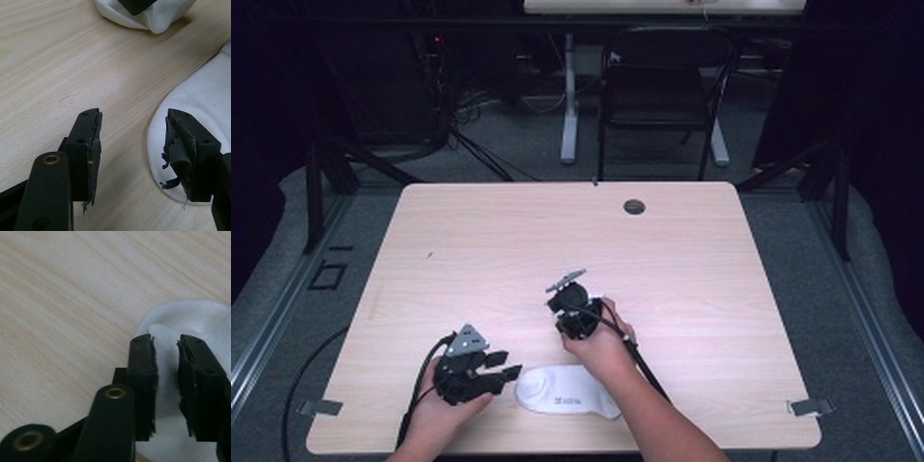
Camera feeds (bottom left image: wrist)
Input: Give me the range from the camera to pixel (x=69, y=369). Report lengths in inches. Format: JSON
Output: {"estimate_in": 5.1}
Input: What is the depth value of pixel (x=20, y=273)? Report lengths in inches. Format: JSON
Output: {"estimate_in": 5.7}
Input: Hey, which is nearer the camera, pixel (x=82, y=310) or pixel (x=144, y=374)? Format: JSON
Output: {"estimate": "pixel (x=144, y=374)"}
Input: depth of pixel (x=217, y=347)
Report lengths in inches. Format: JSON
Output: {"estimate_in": 4.1}
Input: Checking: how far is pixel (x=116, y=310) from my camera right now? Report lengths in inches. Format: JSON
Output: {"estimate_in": 5.4}
